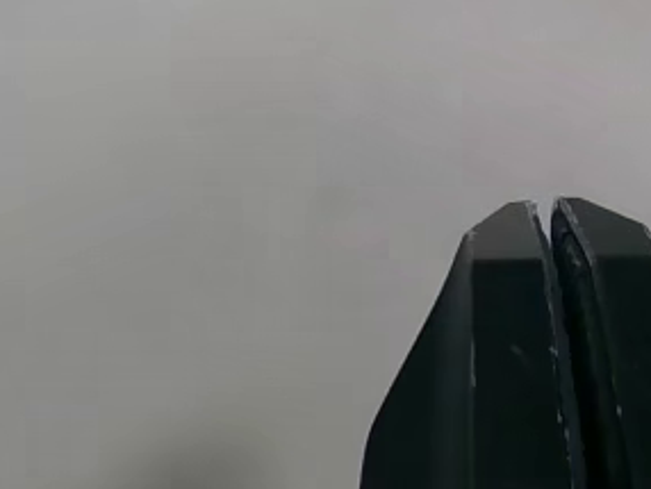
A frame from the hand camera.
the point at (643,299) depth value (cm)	7.0
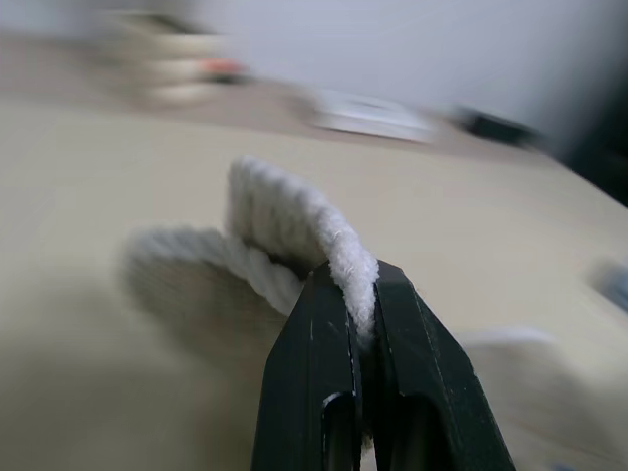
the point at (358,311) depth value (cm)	6.9
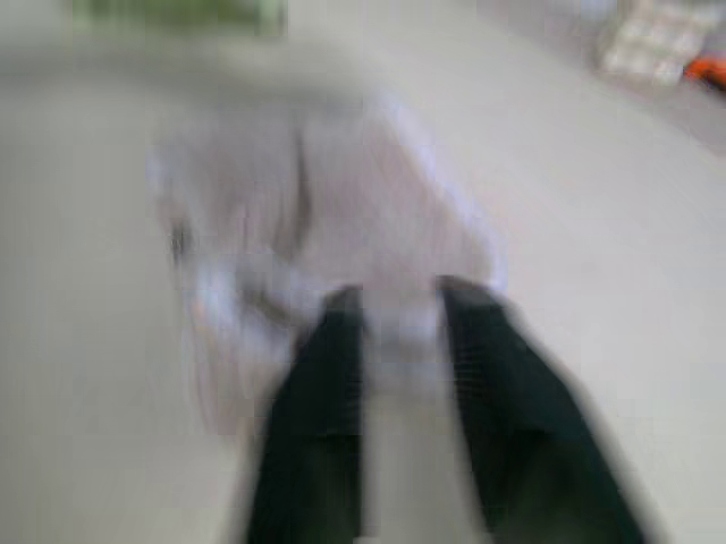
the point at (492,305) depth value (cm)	8.3
